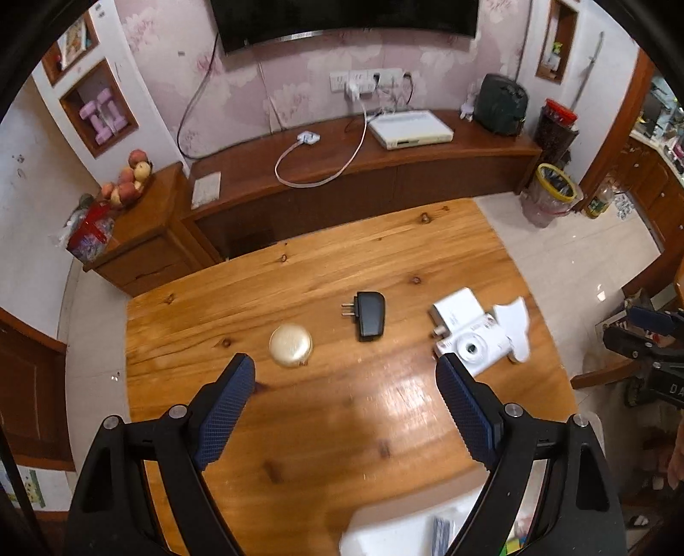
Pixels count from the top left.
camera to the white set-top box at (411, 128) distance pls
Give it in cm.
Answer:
87.9 cm.
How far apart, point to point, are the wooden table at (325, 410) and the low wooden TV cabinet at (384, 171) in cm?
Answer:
86.6 cm.
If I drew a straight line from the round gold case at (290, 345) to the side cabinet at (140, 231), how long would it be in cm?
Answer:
75.0 cm.
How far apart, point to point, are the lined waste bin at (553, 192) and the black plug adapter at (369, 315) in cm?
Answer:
119.5 cm.
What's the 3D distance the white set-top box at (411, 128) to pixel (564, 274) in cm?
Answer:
102.0 cm.
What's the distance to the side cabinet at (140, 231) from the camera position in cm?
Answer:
65.9 cm.
